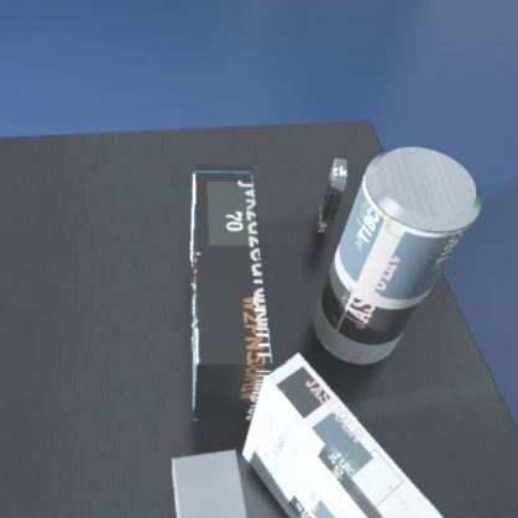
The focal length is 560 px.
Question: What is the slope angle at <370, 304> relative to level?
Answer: Around 90 degrees.

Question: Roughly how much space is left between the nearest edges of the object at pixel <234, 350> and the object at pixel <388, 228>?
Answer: Around 4 cm.

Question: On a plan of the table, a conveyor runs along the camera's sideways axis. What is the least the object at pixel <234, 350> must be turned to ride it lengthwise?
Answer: Around 85 degrees.

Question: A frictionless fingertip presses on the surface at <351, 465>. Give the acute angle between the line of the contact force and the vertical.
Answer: Around 1 degree.

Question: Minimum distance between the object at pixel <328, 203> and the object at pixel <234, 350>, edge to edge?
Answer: Around 6 cm.

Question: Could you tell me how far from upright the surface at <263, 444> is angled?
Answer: Around 0 degrees.

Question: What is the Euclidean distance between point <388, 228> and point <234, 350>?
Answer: Around 9 cm.

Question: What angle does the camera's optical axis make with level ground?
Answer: Around 52 degrees.

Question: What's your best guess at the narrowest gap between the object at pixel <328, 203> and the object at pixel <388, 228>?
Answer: Around 5 cm.

